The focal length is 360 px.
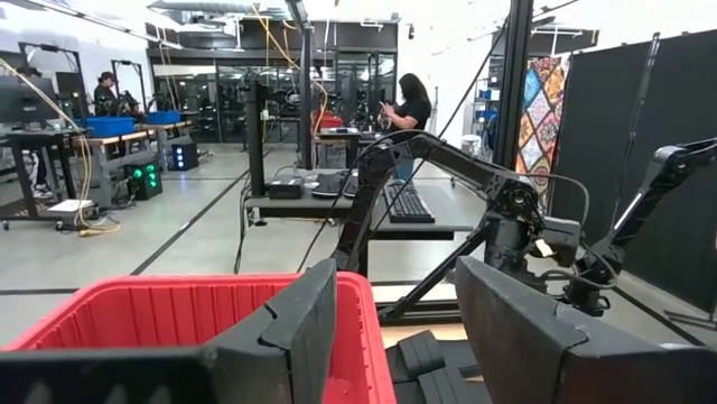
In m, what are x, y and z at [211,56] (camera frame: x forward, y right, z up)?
(5.623, -2.344, 2.322)

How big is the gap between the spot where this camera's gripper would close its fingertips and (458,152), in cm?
55.2

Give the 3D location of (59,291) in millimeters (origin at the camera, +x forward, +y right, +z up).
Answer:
(2431, -2043, -579)

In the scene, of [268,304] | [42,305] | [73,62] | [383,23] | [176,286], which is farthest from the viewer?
[383,23]

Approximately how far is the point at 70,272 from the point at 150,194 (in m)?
1.968

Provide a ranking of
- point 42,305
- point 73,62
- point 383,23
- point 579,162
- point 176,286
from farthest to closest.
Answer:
point 383,23, point 73,62, point 579,162, point 42,305, point 176,286

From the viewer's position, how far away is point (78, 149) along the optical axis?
3707 millimetres

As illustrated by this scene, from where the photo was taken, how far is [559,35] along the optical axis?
4.700 meters

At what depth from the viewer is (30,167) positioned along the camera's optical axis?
3617mm

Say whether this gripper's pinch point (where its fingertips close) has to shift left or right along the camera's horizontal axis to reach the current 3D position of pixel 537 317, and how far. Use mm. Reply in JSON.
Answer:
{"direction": "right", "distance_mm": 23}

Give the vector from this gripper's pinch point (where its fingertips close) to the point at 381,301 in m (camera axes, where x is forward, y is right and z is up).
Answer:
(0.751, 0.038, -0.207)

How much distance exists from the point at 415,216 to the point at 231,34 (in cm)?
551.3

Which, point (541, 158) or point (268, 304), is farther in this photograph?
point (541, 158)

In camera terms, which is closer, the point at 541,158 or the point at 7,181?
the point at 541,158

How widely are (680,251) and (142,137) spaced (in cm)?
574.4

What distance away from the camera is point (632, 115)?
2666 mm

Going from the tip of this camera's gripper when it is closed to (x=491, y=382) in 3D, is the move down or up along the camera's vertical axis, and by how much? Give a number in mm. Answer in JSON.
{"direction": "down", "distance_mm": 22}

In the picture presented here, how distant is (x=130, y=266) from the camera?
279.3 cm

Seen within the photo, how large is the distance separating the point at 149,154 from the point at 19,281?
2.564 meters

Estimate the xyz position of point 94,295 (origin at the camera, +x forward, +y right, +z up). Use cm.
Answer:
(53.3, -39.7, -13.4)

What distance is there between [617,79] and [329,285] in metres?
3.502

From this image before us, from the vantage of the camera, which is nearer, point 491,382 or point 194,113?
point 491,382

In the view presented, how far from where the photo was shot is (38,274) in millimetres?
2631

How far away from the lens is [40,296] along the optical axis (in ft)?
7.775

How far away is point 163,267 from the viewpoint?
2810 millimetres

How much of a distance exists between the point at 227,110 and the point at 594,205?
531.6 cm

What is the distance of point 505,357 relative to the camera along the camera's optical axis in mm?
76
